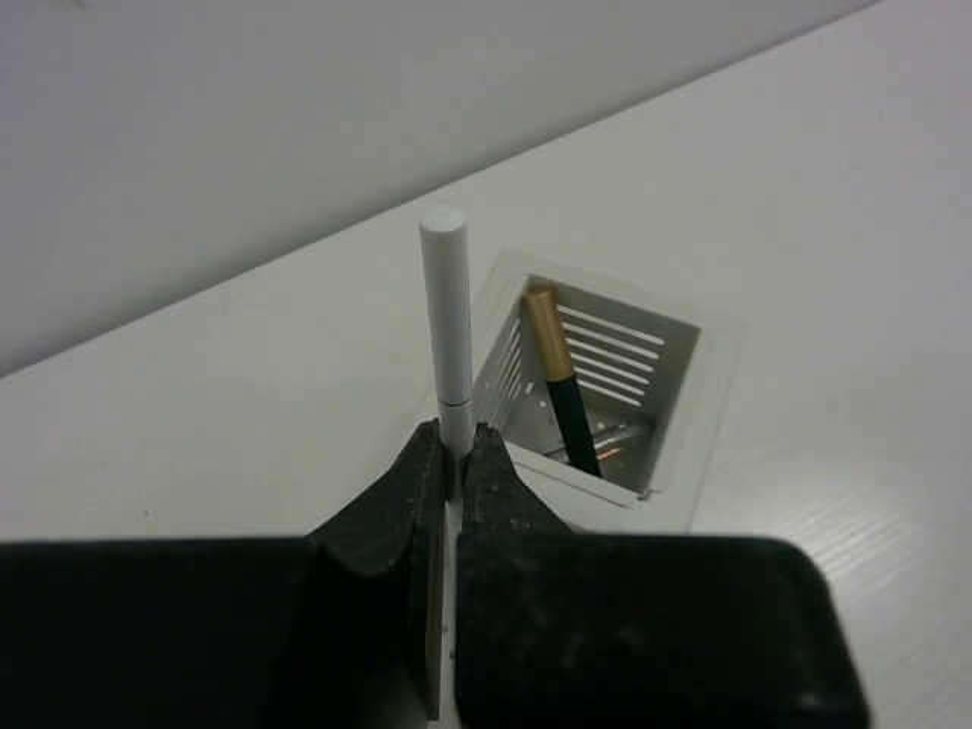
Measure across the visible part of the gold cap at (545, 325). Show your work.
Actual size ≈ 4.1 cm
Endpoints: (537, 288), (558, 379)
Size in the image = sqrt((558 - 537)^2 + (379 - 288)^2) = 93 px
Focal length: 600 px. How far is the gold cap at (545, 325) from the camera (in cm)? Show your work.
Distance from the camera = focal length * actual size / size in the image = 600 * 4.1 / 93 = 26.5 cm
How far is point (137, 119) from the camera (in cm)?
32.9
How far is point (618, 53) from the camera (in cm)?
45.1
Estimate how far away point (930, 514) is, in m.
0.32
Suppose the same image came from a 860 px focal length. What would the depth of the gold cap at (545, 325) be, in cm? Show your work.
Distance from the camera = focal length * actual size / size in the image = 860 * 4.1 / 93 = 37.9 cm
